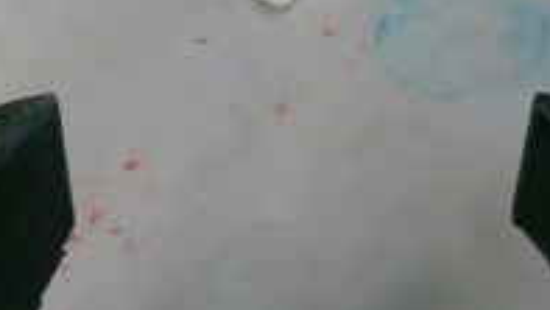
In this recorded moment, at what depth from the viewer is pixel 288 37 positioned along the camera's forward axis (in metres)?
0.184

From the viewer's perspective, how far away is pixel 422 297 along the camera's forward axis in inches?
5.13

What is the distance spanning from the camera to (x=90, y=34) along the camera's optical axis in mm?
213

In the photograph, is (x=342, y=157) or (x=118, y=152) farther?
(x=118, y=152)

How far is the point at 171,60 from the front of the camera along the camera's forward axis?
0.636ft

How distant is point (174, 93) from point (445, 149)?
0.271 feet

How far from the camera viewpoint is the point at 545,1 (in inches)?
6.49

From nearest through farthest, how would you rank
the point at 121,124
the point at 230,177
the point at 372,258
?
1. the point at 372,258
2. the point at 230,177
3. the point at 121,124

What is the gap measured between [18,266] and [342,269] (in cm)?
7.5

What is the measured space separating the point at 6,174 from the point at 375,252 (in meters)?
0.084

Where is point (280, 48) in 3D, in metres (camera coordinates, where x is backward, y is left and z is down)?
(-0.183, -0.002, -0.032)

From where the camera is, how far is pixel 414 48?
6.63 inches

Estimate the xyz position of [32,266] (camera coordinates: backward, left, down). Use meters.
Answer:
(-0.090, 0.037, 0.017)

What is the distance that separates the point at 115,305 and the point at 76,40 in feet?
0.343

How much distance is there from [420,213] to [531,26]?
62 millimetres

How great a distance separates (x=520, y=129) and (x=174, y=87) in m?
0.099

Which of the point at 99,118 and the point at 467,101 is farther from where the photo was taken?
the point at 99,118

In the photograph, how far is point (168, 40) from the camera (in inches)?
7.85

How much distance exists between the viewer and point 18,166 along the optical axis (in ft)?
0.284

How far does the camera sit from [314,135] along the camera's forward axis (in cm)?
16.2

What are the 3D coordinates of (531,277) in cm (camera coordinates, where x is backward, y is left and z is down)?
(-12.6, -5.3, 2.6)

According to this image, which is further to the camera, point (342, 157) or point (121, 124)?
point (121, 124)

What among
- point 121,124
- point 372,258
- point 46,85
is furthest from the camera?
point 46,85
